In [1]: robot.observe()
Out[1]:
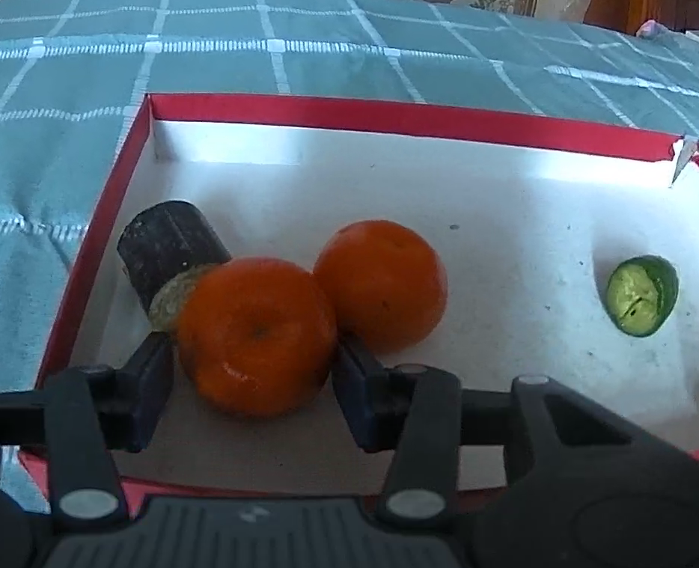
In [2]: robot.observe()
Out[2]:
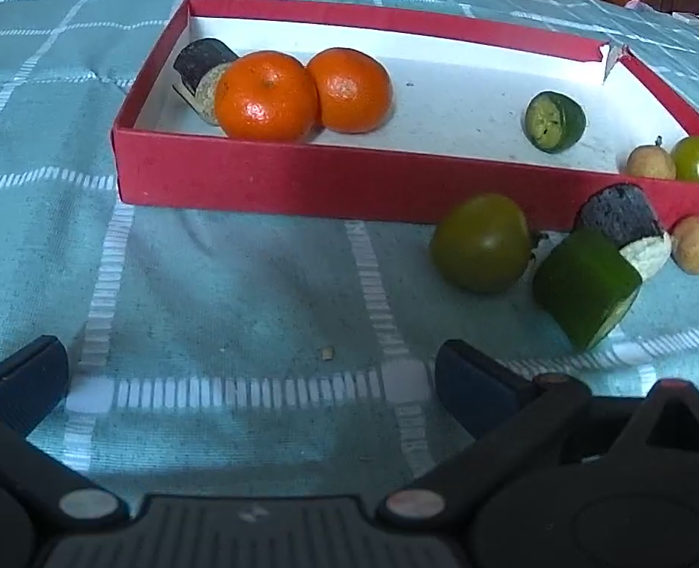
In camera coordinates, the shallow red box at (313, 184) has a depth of 7.8 inches.
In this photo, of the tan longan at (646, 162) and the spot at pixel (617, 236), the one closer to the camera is the spot at pixel (617, 236).
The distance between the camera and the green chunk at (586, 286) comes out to 6.7 inches.
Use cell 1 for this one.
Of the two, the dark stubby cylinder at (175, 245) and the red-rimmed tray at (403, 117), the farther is the red-rimmed tray.
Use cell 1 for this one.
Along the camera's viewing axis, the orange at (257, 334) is 5.4 inches out.
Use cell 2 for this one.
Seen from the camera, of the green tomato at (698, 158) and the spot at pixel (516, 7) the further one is the spot at pixel (516, 7).
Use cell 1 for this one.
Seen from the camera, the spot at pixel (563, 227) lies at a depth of 10.1 inches.
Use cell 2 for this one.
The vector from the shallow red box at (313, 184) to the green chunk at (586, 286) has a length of 4.0 inches.
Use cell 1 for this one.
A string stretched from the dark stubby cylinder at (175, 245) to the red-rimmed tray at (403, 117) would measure 5.5 inches.
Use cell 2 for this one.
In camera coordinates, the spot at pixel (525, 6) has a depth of 21.5 inches.
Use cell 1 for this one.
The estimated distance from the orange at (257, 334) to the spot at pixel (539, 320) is 4.8 inches.
